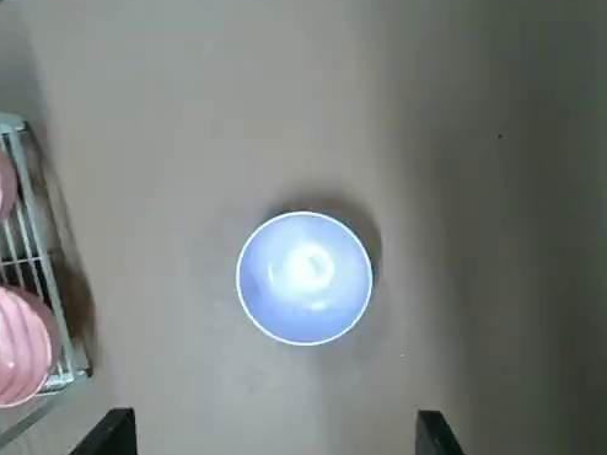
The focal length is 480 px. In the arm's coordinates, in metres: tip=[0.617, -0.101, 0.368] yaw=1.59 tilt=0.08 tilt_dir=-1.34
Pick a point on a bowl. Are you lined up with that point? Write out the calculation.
Bowl: at (304, 266)
Going straight down, the gripper lands at: (327, 263)
Gap right in the image ≈ -0.025 m
Gap up in the image ≈ -0.003 m
Image right, in the arm's axes = (cos(yaw), sin(yaw)) = (cos(1.59), sin(1.59)) = (-0.019, 1.000)
Image up, in the arm's axes = (-sin(yaw), cos(yaw)) = (-1.000, -0.019)
Move = gap right × image right + gap up × image up = -0.025 × (-0.019, 1.000) + (-0.003) × (-1.000, -0.019) = (0.003, -0.025) m
Goal = tip + move = (0.617, -0.101) + (0.003, -0.025) = (0.620, -0.126) m
Length of the move = √(0.003² + (-0.025)²) = 0.025 m
Lined up (within 0.02 m)? 0.025 ≥ 0.02, so no
